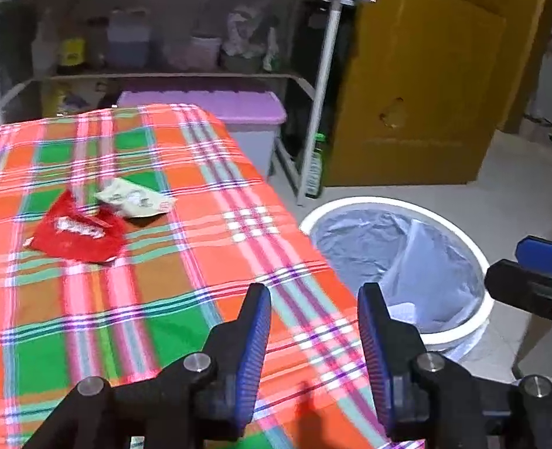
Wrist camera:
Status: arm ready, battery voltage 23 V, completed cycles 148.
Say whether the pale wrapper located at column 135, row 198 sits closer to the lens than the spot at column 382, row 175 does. Yep.
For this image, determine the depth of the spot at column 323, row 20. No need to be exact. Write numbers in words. One thousand one hundred ninety-six millimetres.
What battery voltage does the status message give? 23 V
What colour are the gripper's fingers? The gripper's fingers are black.
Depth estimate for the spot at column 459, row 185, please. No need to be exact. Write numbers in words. One thousand five hundred sixty-three millimetres.
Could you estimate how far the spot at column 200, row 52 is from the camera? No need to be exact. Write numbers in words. One thousand one hundred twenty-four millimetres.
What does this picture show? A robot gripper is over a table with a colourful checked cloth and two crumpled wrappers on it, beside a round bin lined with a plastic bag.
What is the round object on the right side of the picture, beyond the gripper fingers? A bin with a plastic liner
